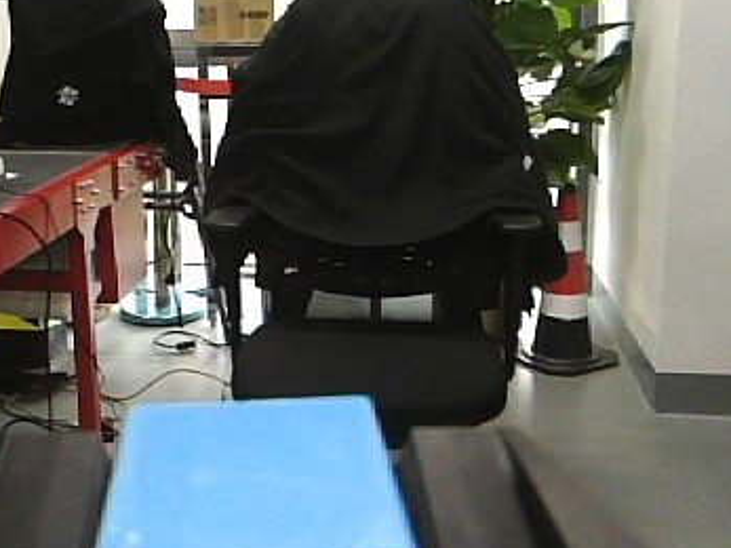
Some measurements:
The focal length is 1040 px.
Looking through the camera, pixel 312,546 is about 0.09 meters away.
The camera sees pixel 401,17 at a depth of 2.05 meters.
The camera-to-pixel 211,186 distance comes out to 2.05 meters.
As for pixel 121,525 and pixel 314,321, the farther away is pixel 314,321.
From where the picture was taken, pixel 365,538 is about 0.09 meters away.
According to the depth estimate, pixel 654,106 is 2.67 meters from the camera.
